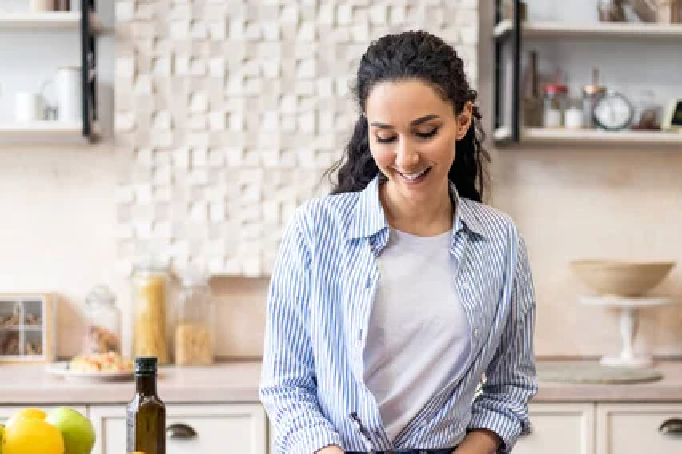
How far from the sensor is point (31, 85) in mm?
3747

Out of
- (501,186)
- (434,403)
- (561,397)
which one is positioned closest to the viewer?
(434,403)

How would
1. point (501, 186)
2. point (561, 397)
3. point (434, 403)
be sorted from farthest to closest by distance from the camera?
point (501, 186)
point (561, 397)
point (434, 403)

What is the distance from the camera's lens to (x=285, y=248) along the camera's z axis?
6.59 ft

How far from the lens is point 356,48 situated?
3707 millimetres

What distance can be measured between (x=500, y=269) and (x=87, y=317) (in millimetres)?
2022

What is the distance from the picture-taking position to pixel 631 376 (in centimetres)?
328

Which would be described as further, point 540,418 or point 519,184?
point 519,184

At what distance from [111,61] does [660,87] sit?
183 cm

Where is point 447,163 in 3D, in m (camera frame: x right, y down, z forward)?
(0.18, -0.11, 1.94)

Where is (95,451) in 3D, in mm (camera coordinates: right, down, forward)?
(-670, 613, 3118)

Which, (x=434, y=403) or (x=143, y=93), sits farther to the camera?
(x=143, y=93)

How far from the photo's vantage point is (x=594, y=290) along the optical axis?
3737 millimetres

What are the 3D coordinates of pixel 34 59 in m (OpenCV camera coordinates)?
(-0.99, -0.54, 3.75)

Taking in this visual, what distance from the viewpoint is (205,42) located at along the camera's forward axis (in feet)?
12.1

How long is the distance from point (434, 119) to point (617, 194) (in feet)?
6.98

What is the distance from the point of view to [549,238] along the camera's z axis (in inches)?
152

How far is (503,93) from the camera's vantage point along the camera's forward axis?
3776 mm

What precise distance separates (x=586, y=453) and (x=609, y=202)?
3.26 ft

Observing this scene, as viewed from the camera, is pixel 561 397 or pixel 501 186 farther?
pixel 501 186

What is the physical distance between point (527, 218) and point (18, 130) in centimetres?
166

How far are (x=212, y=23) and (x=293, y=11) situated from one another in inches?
10.4

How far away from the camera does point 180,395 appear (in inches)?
123
